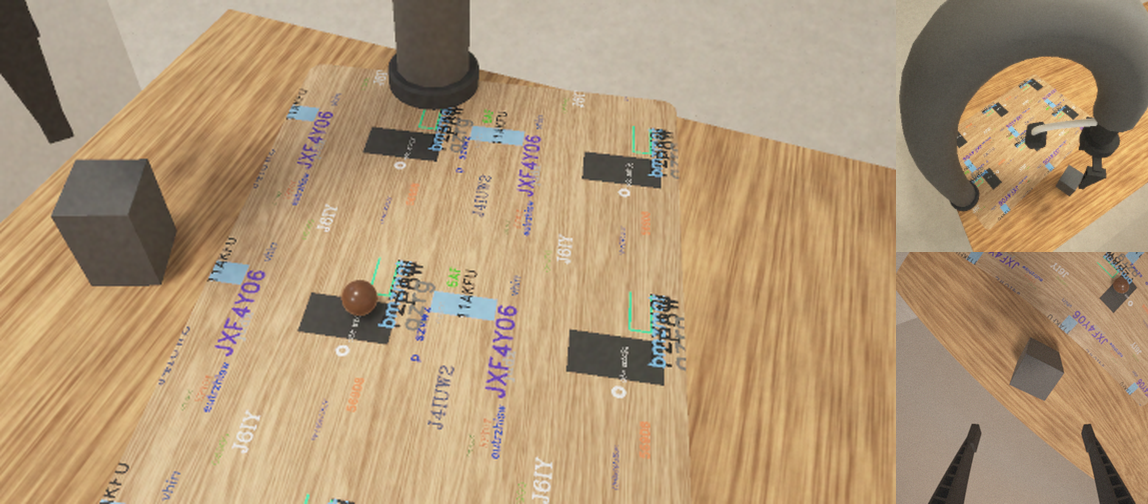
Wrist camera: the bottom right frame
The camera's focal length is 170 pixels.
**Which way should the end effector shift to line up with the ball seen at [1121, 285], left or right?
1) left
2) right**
2) right

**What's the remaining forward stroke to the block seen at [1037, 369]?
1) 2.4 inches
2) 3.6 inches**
2) 3.6 inches

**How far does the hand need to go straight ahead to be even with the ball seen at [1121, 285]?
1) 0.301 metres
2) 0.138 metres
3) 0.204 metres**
2) 0.138 metres

